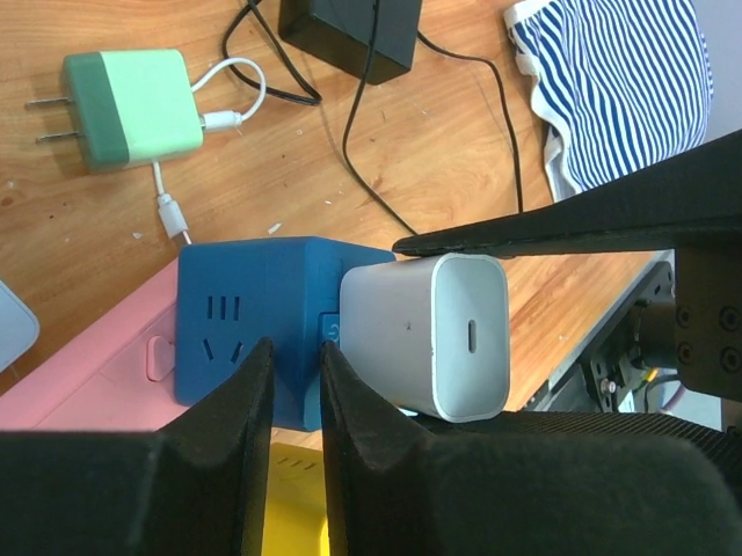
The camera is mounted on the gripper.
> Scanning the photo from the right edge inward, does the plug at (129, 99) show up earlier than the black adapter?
no
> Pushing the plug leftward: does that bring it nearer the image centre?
no
